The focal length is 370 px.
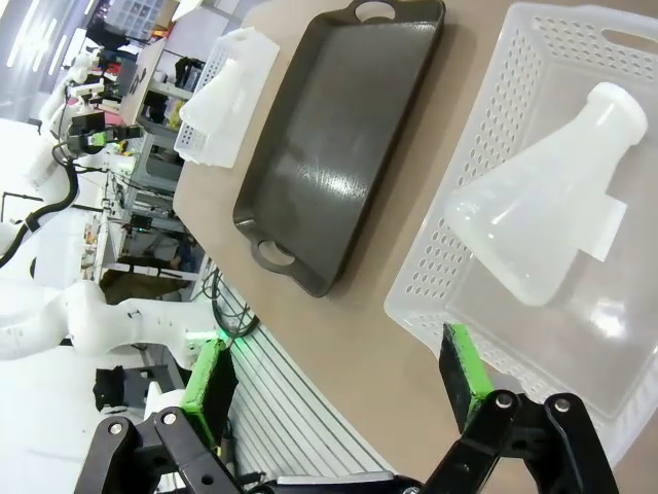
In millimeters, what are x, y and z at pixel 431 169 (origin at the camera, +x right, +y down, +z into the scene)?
(106, -91, 374)

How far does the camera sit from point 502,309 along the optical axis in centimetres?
29.9

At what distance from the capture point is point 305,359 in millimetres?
475

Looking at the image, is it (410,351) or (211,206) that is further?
(211,206)

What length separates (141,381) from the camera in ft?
8.996

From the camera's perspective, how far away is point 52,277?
2280 millimetres

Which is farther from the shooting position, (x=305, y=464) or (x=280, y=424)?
(x=280, y=424)

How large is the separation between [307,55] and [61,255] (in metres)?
2.699

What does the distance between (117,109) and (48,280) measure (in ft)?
6.676

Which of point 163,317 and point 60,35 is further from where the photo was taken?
point 60,35

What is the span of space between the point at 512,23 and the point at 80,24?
6.860 metres

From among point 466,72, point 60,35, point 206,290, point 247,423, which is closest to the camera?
point 466,72

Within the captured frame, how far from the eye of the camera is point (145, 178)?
2208 millimetres

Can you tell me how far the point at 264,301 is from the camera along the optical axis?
561 millimetres

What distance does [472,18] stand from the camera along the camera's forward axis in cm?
34.9

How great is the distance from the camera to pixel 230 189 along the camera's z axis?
699mm

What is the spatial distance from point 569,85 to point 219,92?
2.202 ft

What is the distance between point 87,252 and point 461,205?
278.9 cm

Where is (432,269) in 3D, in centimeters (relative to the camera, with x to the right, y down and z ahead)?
(8.6, 1.1, 30.6)

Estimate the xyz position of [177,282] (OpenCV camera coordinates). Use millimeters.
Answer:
(-1240, 214, 2850)

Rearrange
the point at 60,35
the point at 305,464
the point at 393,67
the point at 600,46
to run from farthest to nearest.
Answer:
1. the point at 60,35
2. the point at 305,464
3. the point at 393,67
4. the point at 600,46

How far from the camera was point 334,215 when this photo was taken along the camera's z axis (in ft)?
1.539

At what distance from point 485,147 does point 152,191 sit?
8.100 ft
